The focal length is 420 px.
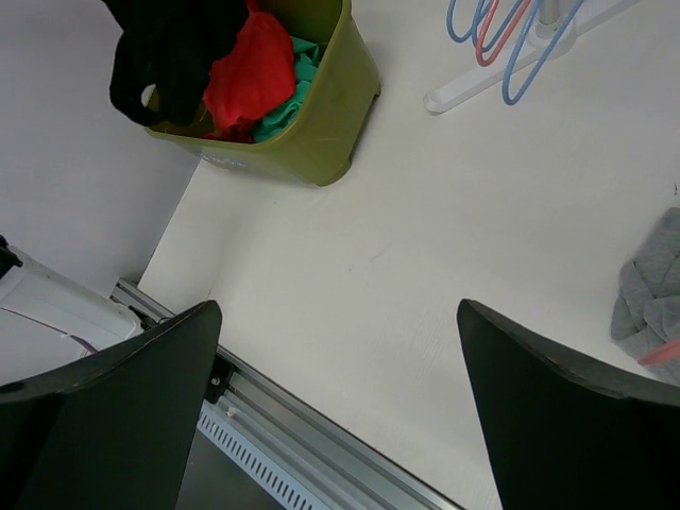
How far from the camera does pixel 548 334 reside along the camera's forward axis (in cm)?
47.0

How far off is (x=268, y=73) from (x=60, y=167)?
0.431m

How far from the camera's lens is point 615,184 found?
0.483 metres

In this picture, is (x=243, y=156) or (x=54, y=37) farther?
(x=54, y=37)

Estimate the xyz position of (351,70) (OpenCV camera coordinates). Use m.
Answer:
(0.014, -0.276, 0.601)

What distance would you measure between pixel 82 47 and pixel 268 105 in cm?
38.0

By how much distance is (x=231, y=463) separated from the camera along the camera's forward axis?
2.034 feet

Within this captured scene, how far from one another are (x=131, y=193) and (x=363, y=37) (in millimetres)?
562

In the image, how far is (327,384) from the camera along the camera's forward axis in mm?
583

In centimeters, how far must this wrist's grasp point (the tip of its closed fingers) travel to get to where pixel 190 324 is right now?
5.1

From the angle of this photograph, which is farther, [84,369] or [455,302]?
[455,302]

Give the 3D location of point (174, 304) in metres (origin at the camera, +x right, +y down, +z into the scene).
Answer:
(-0.319, 0.084, 0.792)

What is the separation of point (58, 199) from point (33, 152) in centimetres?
8.9

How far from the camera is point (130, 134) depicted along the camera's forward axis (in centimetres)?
82.1

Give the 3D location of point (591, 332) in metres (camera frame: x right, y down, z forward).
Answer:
(0.274, 0.078, 0.450)

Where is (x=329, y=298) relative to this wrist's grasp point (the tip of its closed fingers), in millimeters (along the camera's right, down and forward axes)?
(-16, 39, 477)

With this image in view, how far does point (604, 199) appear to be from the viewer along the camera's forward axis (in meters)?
0.485

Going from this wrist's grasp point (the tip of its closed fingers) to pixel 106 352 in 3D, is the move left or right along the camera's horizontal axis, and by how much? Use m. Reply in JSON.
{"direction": "left", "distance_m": 0.052}

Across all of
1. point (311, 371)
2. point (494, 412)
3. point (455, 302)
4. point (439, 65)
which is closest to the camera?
point (494, 412)

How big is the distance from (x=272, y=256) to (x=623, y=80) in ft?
1.820

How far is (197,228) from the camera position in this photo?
0.829 metres

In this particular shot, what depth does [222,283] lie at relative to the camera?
0.746m

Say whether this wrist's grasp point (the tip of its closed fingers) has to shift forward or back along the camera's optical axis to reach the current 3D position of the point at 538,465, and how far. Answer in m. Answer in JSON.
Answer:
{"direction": "back", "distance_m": 0.059}

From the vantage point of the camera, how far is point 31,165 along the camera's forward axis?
0.707m

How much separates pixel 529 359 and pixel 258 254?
65.9 centimetres

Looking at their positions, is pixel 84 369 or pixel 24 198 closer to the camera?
pixel 84 369

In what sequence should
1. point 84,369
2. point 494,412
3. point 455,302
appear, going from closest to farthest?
point 84,369, point 494,412, point 455,302
